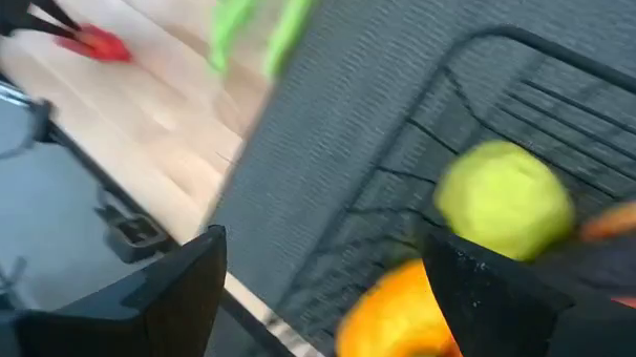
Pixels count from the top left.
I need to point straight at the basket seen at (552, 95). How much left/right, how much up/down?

Roughly 17.1cm to the right and 2.8cm up.

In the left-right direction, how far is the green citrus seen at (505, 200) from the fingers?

11.0cm to the right, approximately.

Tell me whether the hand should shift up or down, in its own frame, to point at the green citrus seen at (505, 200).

Move down.

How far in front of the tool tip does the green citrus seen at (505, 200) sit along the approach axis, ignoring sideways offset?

The green citrus seen at (505, 200) is 8.5cm ahead.

